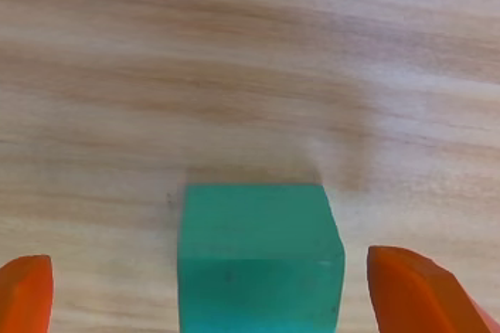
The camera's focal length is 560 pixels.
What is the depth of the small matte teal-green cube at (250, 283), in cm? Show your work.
Real span: about 3.9 cm
Edges: (179, 283), (342, 283)
Apparent span = 342 - 179 = 163 px
Depth = focal length * real span / apparent span = 560 * 3.9 / 163 = 13.4 cm
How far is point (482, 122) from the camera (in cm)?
15.1
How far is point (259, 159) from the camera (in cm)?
16.1
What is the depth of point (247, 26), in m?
0.143
